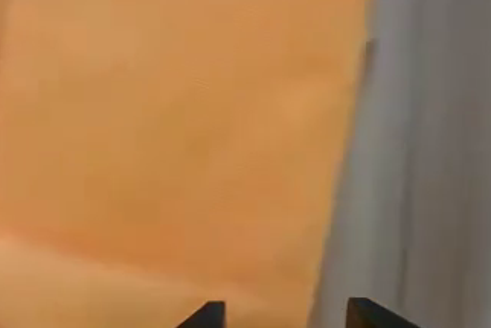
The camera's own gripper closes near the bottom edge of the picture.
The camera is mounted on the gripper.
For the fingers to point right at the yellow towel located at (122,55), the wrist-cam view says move up.
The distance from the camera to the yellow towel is one hundred eighty-one millimetres.
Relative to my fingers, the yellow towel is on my left.
